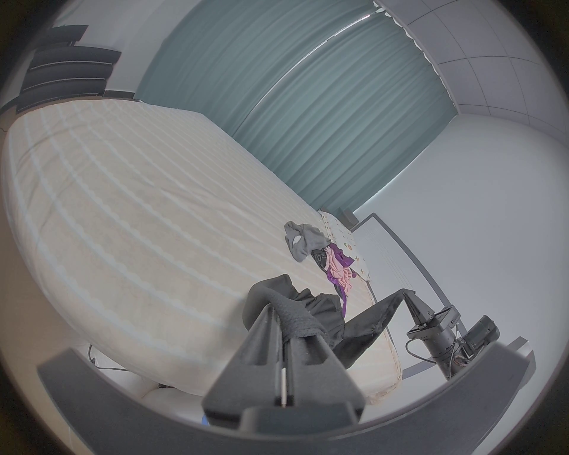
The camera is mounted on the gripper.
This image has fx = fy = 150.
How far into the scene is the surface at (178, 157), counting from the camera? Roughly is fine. 48 cm
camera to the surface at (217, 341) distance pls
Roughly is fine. 22 cm
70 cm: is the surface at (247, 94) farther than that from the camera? Yes
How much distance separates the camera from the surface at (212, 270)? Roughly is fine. 32 cm
